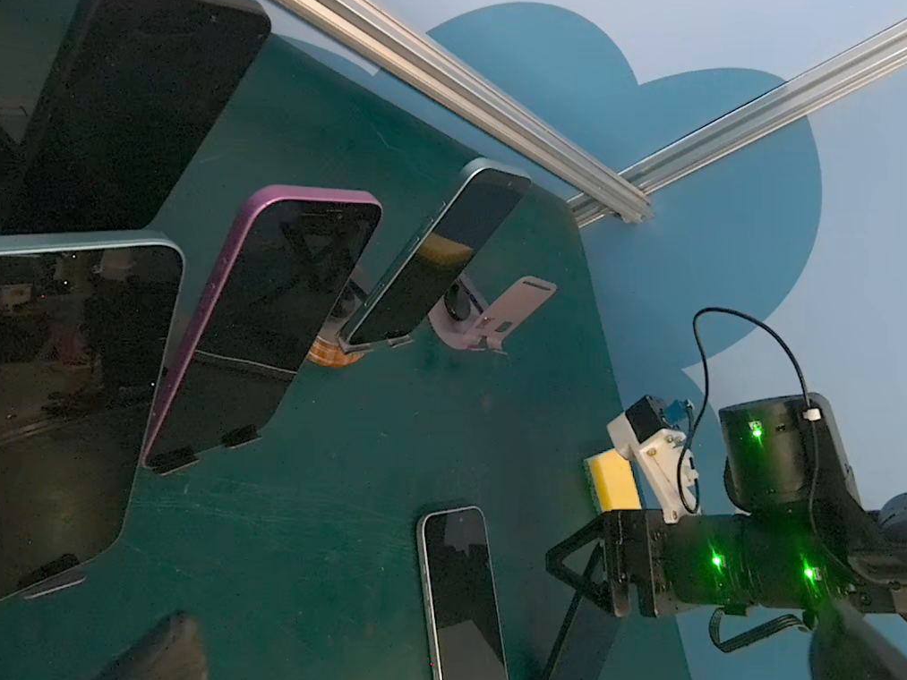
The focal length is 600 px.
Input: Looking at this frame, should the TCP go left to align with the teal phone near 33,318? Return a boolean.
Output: true
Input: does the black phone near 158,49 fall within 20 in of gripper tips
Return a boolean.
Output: true
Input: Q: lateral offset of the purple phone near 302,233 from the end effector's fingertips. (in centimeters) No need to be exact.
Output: left by 8 cm
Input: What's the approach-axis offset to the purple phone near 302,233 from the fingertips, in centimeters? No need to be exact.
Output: 16 cm
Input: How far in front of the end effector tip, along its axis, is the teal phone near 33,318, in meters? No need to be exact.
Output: 0.09 m
